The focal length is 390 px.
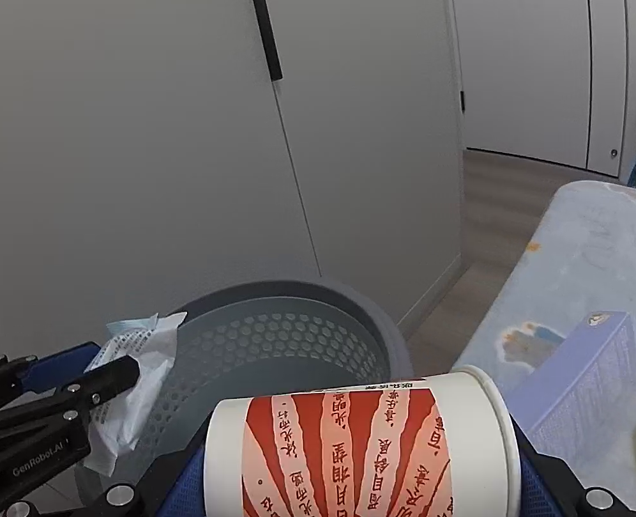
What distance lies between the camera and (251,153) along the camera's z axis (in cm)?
48.5

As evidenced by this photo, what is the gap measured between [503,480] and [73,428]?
0.506 feet

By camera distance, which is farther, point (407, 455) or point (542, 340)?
point (542, 340)

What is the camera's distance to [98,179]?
0.352 meters

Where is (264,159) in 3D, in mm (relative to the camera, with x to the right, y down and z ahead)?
(-72, -130, 502)

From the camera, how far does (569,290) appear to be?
282 mm

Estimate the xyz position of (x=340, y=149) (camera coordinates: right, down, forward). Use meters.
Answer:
(0.033, -0.171, 0.598)

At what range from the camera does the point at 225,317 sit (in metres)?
0.374

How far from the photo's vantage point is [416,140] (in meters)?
0.746

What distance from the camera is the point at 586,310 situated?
0.258 m

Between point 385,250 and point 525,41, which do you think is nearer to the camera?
point 385,250

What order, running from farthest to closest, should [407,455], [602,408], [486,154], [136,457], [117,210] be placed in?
[486,154]
[117,210]
[136,457]
[602,408]
[407,455]

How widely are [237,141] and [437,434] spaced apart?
1.451ft

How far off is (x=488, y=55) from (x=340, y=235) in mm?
1443

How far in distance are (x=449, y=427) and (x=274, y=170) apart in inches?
18.43

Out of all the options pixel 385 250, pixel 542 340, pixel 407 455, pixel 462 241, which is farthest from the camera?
pixel 462 241

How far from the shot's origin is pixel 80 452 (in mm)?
125

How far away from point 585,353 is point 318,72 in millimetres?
498

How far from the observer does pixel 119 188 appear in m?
0.372

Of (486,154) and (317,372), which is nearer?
(317,372)

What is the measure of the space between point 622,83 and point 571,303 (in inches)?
60.73

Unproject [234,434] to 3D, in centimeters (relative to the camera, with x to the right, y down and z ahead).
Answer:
(-2.3, 4.5, 9.4)

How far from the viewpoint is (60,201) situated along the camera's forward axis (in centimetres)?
32.5
